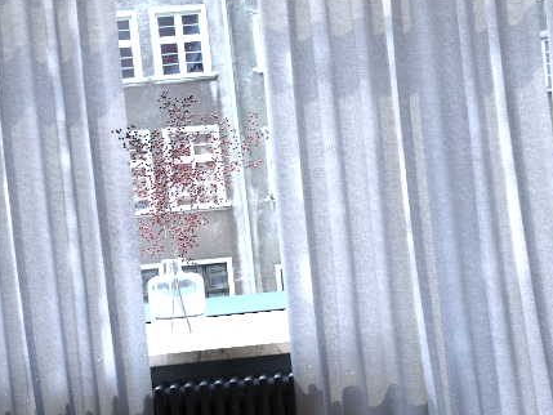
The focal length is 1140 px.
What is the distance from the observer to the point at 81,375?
11.7ft

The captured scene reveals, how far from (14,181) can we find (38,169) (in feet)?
0.27

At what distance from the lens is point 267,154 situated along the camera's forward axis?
394 centimetres

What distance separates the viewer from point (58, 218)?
354 centimetres

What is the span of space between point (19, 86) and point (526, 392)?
70.6 inches

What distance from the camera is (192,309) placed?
373 cm

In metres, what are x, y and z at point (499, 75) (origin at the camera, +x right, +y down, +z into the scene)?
(0.69, -0.41, 3.50)

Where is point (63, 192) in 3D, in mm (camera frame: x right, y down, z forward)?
(-634, -44, 3569)

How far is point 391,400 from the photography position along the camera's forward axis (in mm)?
3536

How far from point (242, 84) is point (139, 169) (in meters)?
0.45

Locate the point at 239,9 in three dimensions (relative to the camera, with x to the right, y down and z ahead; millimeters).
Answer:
(-122, -669, 3934)

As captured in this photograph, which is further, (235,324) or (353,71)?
(235,324)

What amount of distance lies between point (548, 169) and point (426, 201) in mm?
397

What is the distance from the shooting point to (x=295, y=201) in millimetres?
3536

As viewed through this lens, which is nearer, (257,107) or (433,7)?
(433,7)

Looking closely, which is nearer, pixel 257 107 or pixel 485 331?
pixel 485 331

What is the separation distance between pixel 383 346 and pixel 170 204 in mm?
921

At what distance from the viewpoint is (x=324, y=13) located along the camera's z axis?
11.6ft

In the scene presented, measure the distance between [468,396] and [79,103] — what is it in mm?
1489

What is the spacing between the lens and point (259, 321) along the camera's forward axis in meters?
3.92

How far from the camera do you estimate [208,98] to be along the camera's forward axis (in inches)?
155
